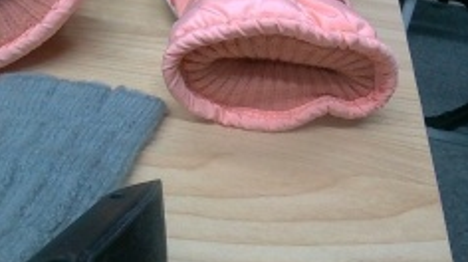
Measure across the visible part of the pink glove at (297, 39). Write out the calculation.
Physical size ≈ 8.2 cm
Edges: (169, 39), (377, 39)
Size in pixels = 377 − 169 = 208 px
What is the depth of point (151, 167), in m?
0.17
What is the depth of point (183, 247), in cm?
14.6
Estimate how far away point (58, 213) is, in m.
0.13
